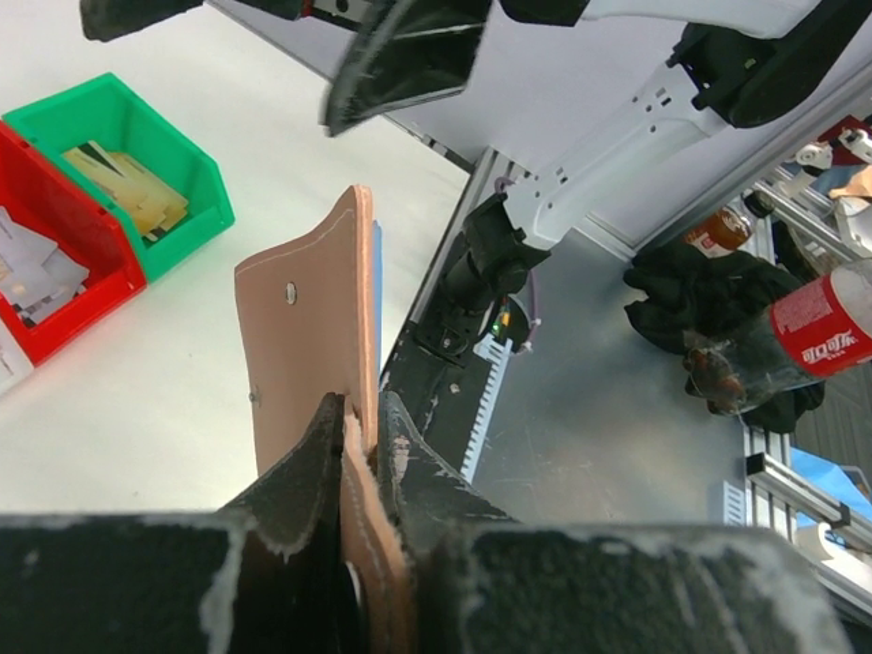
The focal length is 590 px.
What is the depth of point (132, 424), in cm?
49.8
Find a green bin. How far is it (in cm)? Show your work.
Position in the image: (94, 112)
Endpoints: (65, 91), (202, 244)
Span in the image = sqrt((202 - 65)**2 + (244 - 91)**2) = 205 px
Physical span ~ 18.3 cm
Distance from the camera = focal length * physical span / span in the image = 590 * 18.3 / 205 = 52.7 cm
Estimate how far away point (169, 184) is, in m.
0.610
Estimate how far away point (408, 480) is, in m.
0.089
